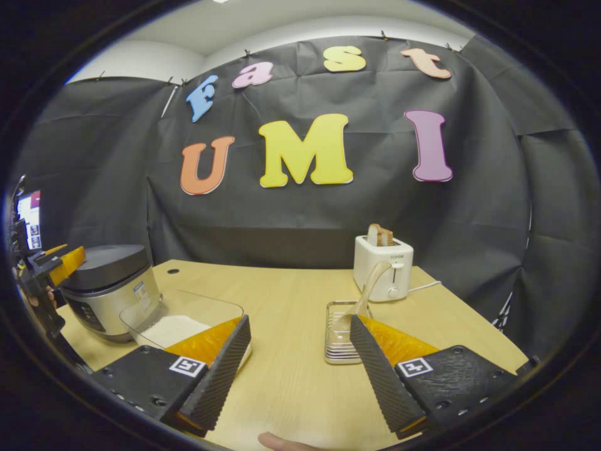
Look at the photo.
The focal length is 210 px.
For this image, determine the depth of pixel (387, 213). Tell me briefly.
About 65.9 centimeters from the camera.
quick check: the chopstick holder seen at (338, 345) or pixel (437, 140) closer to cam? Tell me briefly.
That's the chopstick holder seen at (338, 345).
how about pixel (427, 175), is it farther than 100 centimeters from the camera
no
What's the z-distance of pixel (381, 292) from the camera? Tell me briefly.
46.4 centimeters.
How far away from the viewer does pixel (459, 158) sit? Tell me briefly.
Approximately 53.7 centimeters.
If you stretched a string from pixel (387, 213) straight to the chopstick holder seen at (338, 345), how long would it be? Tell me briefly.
Just about 52.4 centimeters.
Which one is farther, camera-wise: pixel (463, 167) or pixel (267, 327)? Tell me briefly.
The more distant is pixel (463, 167).
